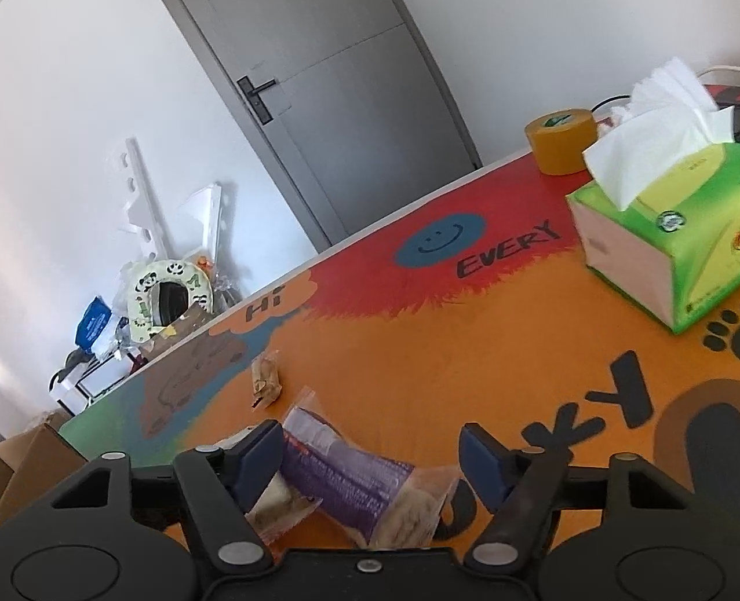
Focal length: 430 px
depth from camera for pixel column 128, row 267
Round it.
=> about 159cm
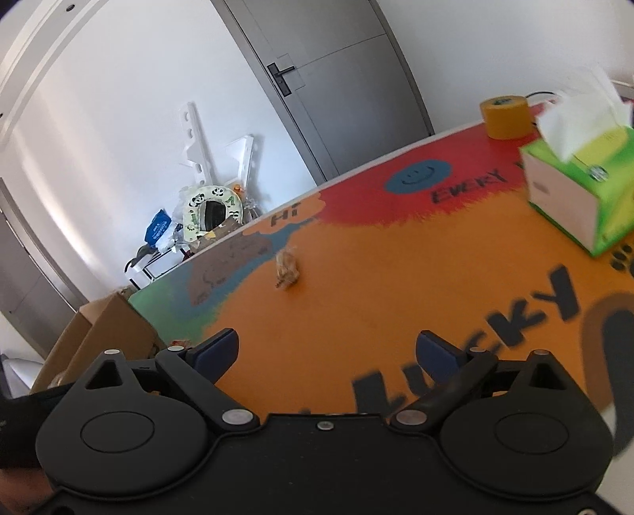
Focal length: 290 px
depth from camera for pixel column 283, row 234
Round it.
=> about 41cm
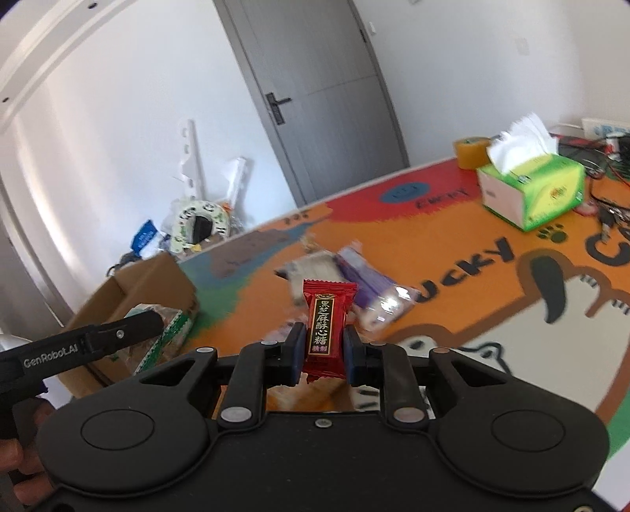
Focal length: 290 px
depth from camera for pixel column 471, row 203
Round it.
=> about 39cm
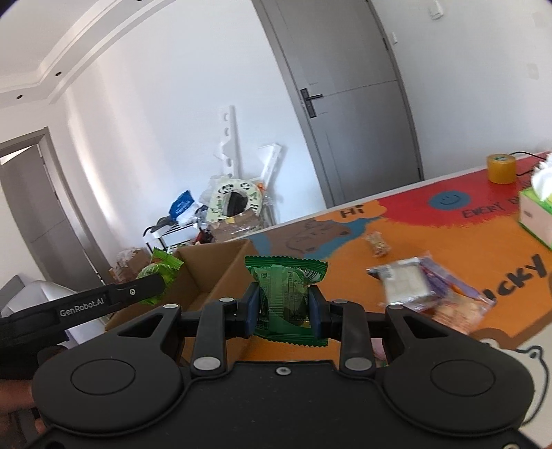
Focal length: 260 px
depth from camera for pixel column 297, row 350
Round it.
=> about 28cm
